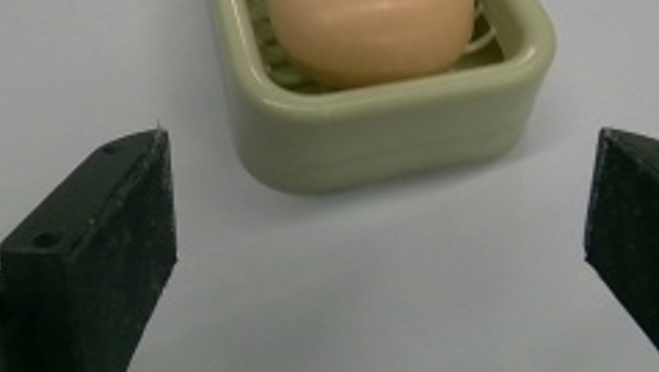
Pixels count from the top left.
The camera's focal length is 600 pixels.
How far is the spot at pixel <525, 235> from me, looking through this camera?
6.2 inches

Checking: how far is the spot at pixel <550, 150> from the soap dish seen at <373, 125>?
2.3 inches

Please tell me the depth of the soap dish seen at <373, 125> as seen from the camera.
5.7 inches

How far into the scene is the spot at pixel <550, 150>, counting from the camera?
6.8 inches

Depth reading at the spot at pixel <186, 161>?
6.6 inches

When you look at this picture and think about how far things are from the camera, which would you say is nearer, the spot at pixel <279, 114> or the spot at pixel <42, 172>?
The spot at pixel <279, 114>

